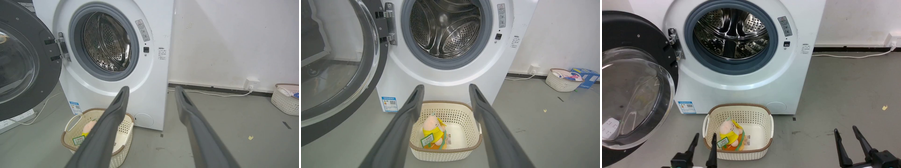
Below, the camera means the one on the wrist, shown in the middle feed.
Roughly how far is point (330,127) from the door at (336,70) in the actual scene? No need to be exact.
17 cm.
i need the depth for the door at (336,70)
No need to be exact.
28 cm.
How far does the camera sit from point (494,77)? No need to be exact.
54 cm.
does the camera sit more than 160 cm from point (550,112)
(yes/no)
No.
